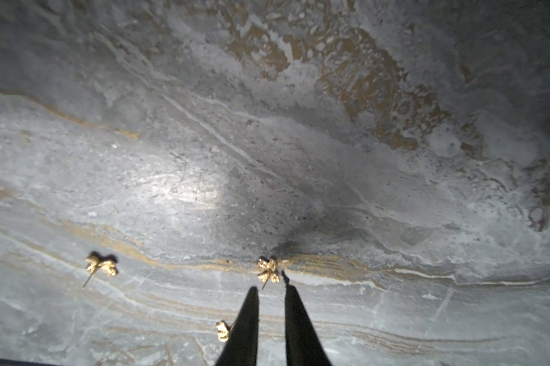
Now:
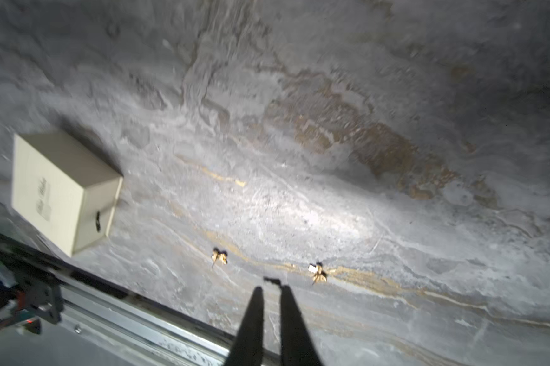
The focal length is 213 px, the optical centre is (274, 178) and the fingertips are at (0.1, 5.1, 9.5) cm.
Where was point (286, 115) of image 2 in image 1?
[210, 1]
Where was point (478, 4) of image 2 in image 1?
out of view
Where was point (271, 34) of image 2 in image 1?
out of view
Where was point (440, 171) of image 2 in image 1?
[430, 110]
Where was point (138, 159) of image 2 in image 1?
out of view
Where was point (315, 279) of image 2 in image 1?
[262, 277]
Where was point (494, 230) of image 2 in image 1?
[475, 187]
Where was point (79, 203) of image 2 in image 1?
out of view
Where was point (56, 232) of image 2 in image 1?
out of view
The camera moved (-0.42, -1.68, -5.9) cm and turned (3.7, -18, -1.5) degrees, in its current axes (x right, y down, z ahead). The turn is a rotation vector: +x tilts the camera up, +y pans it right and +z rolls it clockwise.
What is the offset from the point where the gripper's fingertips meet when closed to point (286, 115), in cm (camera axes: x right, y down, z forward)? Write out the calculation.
Same point in image 1: (210, 1)
Lens distortion: small
Corrected for the turn = (210, 1) rotated by (-3.7, 18, 1.5) degrees = (284, 28)
Parallax in y = 28 - 115 = -87 px
Pixels from centre = 28 - 178 = -150 px
Depth = (focal length × move down - pixels from centre × move ahead) / parallax = (213 × (-1.68) - (-150) × (-5.9)) / (-87) = (-357.84 - 885) / (-87) = -1242.84 / (-87) = 14.3 cm
Right of the camera ≈ 0.8 cm
Down from the camera ≈ -3.9 cm
Offset = (right, down, depth) - fingertips = (0.8, -3.9, 14.3) - (0.1, 5.1, 9.5) = (0.7, -9.0, 4.8) cm
Is that point where the fingertips would close? no
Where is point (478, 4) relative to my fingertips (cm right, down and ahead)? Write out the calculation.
Same point in image 1: out of view, so can't triangulate
Estimated depth ≈ 10.7 cm
Right of the camera ≈ 10.3 cm
Down from the camera ≈ -8.1 cm
Offset = (right, down, depth) - fingertips = (10.3, -8.1, 10.7) - (0.1, 5.1, 9.5) = (10.2, -13.2, 1.2) cm
Is that point where the fingertips would close? no
